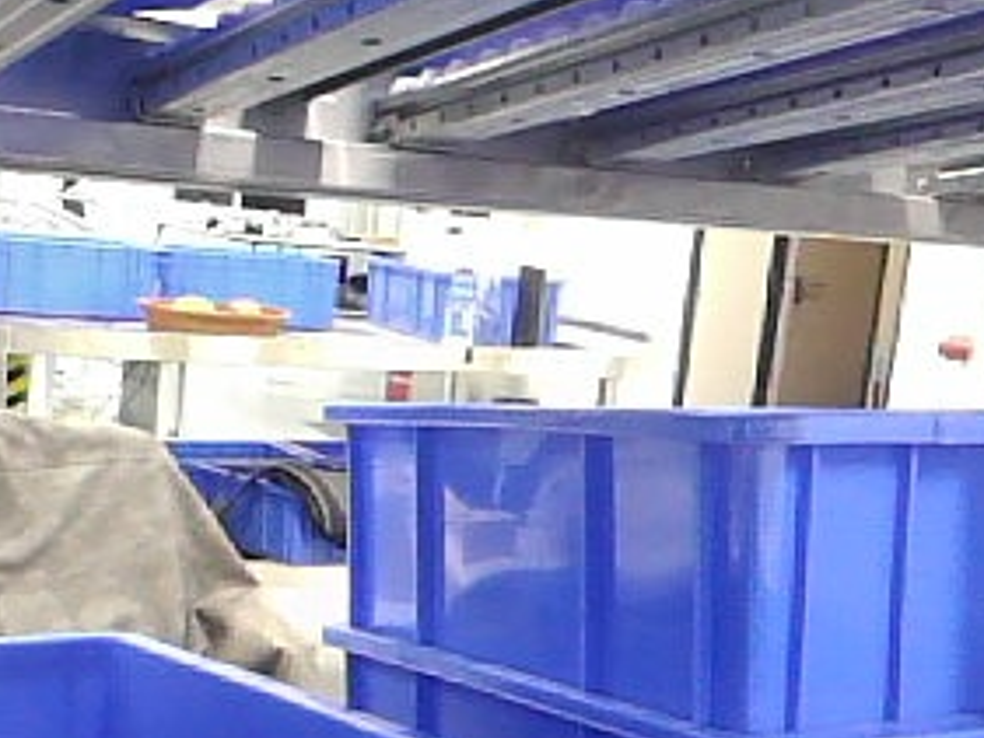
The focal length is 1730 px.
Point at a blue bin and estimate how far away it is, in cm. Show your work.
Pixel: (747, 571)
Edge pixels: (769, 733), (773, 414)
Size in pixels = √((773 − 769)² + (733 − 414)²) = 319 px
Actual size ≈ 15.1 cm
Distance from the camera = focal length × actual size / size in pixels = 1730 × 15.1 / 319 = 81.9 cm
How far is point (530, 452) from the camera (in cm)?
96.7
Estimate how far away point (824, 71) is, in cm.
96.3
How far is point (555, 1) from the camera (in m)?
0.83
